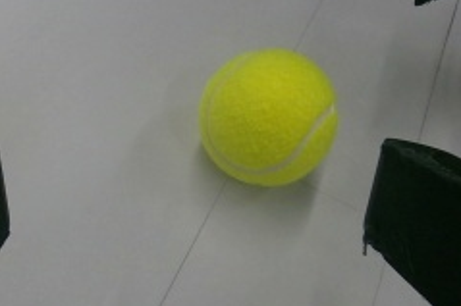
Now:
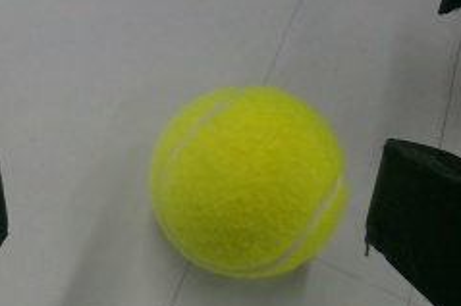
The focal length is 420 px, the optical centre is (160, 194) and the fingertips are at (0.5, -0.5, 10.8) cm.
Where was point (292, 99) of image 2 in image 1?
[299, 57]
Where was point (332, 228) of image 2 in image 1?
[330, 140]
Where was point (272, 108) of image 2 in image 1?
[285, 57]
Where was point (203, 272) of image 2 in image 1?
[236, 184]
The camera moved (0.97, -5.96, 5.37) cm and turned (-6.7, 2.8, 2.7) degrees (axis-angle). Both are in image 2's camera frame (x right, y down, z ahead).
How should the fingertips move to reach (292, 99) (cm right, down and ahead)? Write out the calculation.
Same point in image 1: (299, 57)
Lens distortion: small
Without the rotation = (299, 57) rotated by (6.7, -2.8, -2.7) degrees = (275, -3)
Parallax in y = -3 − 99 = -102 px
Pixels from centre = -3 − 194 = -197 px
Depth = (focal length × move down − pixels from centre × move ahead) ÷ parallax = (420 × (-5.96) − (-197) × 5.37) ÷ (-102) = (-2503.2 − (-1057.89)) ÷ (-102) = -1445.31 ÷ (-102) = 14.2 cm
Right of the camera = (x − centre x) × depth ÷ focal length = (292 − 160) × 14.2 ÷ 420 = 4.5 cm
Down from the camera = (y − centre y) × depth ÷ focal length = (99 − 194) × 14.2 ÷ 420 = -3.2 cm
From the fingertips = (right, down, depth) − fingertips = (4.5, -3.2, 14.2) − (0.5, -0.5, 10.8) = (4.0, -2.7, 3.4) cm
Between the fingers? no
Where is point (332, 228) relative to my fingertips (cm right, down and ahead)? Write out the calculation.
Same point in image 1: (330, 140)
Lens distortion: small
Without the rotation = (330, 140) rotated by (6.7, -2.8, -2.7) degrees = (306, 83)
Parallax in y = 83 − 228 = -145 px
Pixels from centre = 83 − 194 = -111 px
Depth = (focal length × move down − pixels from centre × move ahead) ÷ parallax = (420 × (-5.96) − (-111) × 5.37) ÷ (-145) = (-2503.2 − (-596.07)) ÷ (-145) = -1907.13 ÷ (-145) = 13.2 cm
Right of the camera = (x − centre x) × depth ÷ focal length = (332 − 160) × 13.2 ÷ 420 = 5.4 cm
Down from the camera = (y − centre y) × depth ÷ focal length = (228 − 194) × 13.2 ÷ 420 = 1.1 cm
From the fingertips = (right, down, depth) − fingertips = (5.4, 1.1, 13.2) − (0.5, -0.5, 10.8) = (4.9, 1.6, 2.4) cm
Between the fingers? no
